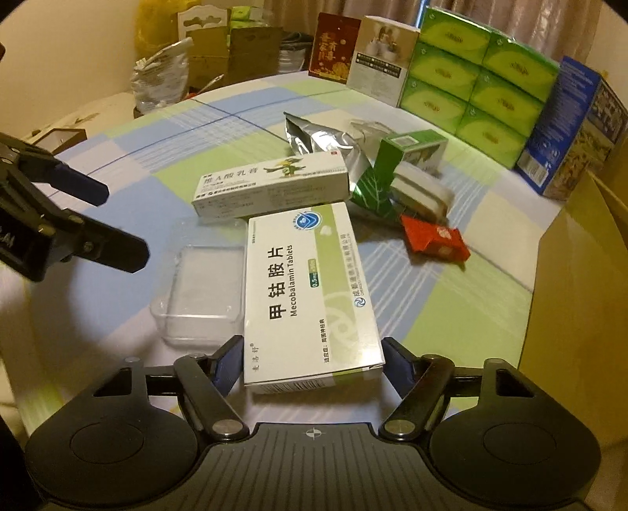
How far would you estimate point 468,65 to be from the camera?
37.3 cm

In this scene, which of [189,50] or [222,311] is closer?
[222,311]

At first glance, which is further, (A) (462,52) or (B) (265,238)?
(A) (462,52)

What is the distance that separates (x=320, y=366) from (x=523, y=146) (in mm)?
539

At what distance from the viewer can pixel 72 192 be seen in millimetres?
162

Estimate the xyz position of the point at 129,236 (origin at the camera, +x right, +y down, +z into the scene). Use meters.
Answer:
(-0.087, -0.017, 0.120)

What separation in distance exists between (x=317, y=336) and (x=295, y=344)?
0.41 inches

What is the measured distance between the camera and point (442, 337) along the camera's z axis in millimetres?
201

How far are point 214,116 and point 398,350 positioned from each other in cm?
41.6

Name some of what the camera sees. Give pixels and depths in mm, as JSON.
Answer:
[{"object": "checked bench cloth", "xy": [451, 315], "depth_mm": 216}]

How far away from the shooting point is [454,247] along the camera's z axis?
0.790ft

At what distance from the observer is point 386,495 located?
0.038 metres

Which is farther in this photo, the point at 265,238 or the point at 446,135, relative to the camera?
the point at 446,135

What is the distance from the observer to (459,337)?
0.203 metres

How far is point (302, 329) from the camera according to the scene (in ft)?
0.434

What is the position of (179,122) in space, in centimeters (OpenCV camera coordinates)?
(-19.3, -21.9, 36.2)

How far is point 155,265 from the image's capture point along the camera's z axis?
0.201 meters

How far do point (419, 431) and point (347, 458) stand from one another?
1.9cm
